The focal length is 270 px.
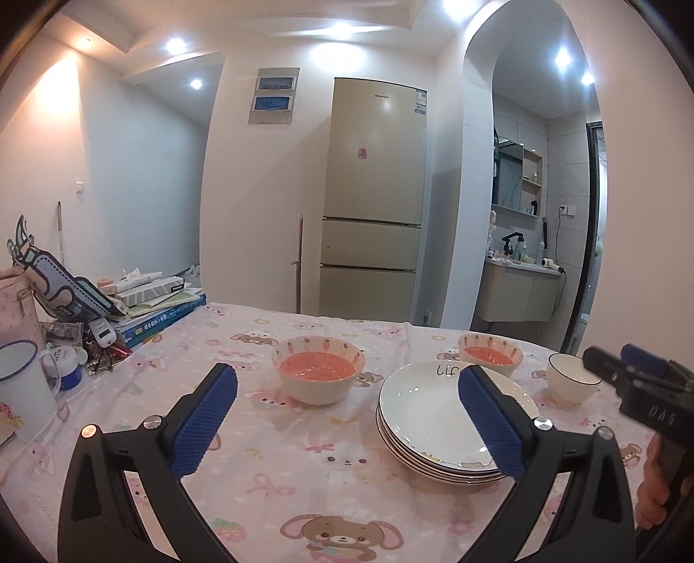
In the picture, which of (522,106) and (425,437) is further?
(522,106)

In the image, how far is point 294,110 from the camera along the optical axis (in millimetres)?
1552

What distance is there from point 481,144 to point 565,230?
45.60 inches

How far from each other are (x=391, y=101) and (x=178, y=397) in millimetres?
1519

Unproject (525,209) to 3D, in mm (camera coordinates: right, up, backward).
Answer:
(1555, 692, -1846)

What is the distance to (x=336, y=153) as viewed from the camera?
4.009 ft

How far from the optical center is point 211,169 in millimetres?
1616

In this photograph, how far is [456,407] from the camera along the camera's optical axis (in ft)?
1.034

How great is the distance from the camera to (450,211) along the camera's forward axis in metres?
1.520

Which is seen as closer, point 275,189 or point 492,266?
point 492,266

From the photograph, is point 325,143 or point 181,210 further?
point 181,210

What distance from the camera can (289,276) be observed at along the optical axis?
1.836 metres

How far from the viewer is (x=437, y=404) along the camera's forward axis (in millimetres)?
320

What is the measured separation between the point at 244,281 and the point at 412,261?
118.4 centimetres

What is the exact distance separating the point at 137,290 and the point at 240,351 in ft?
0.939

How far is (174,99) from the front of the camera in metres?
2.106

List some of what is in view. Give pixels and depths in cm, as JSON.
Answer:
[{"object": "tabletop", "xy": [303, 476], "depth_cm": 21.0}]

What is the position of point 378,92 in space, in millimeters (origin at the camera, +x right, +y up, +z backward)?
(174, 1058, -1137)
